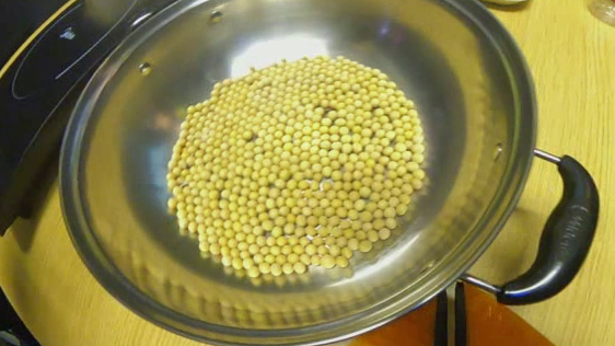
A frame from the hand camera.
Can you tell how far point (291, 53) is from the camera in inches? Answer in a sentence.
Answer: The camera is 10 in from point (291, 53).
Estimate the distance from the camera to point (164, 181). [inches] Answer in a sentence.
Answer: The camera is 9 in from point (164, 181).
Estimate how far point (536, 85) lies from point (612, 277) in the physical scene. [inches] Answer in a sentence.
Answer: I get 7 in.
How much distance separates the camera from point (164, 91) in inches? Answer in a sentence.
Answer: Its depth is about 10 in.
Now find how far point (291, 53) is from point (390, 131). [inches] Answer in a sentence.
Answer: The distance is about 4 in.
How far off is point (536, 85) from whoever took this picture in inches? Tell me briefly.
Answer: Depth: 9 in.
